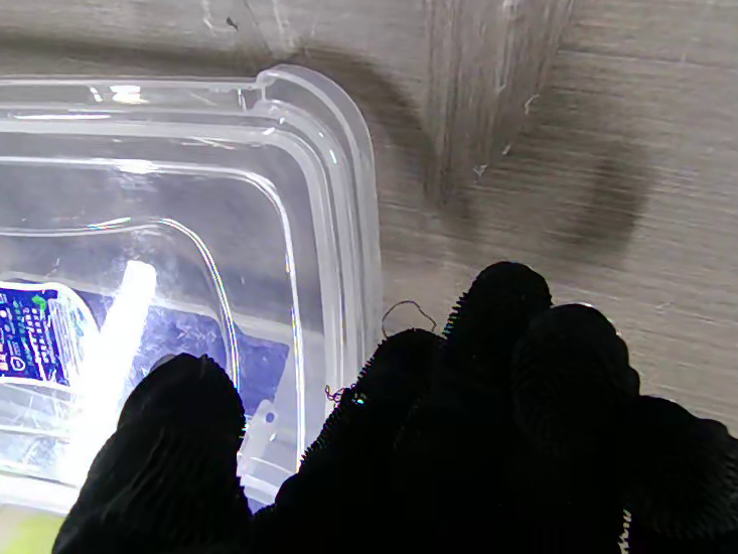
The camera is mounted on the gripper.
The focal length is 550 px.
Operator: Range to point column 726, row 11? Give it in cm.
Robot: ~9.6 cm
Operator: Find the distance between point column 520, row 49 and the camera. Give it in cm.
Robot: ~11.2 cm
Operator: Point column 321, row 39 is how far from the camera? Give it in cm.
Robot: ~12.3 cm
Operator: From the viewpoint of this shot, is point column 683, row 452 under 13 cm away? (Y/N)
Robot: Y
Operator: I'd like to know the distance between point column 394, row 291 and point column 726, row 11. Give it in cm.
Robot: ~11.4 cm
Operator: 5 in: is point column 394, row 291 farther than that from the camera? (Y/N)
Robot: Y
